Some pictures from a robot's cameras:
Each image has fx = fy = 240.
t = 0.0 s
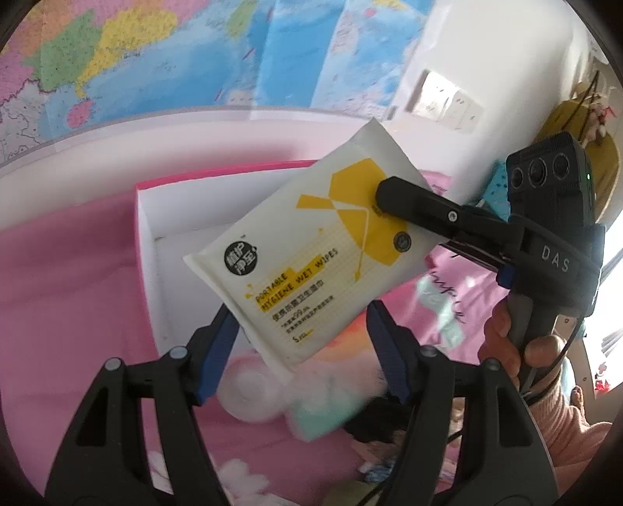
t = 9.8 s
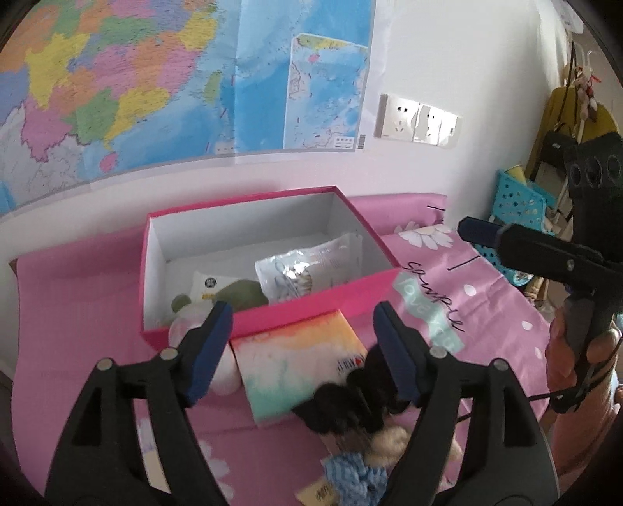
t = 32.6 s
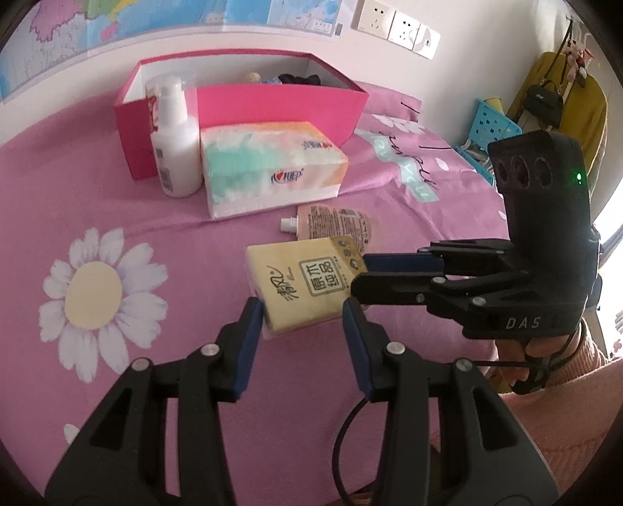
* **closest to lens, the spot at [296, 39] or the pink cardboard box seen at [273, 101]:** the pink cardboard box seen at [273, 101]
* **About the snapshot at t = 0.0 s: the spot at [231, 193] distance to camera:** 25.9 cm
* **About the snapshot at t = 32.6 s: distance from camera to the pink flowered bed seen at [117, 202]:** 18.2 cm
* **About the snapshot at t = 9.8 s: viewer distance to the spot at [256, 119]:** 30.9 cm
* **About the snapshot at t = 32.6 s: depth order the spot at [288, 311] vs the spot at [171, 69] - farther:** the spot at [171, 69]
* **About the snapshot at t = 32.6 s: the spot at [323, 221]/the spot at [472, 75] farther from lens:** the spot at [472, 75]
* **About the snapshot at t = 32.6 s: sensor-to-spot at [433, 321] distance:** 18.3 cm
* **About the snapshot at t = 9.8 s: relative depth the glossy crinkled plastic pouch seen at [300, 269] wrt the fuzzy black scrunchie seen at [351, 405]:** 10.9 cm
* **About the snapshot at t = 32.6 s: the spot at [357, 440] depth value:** 11.7 cm
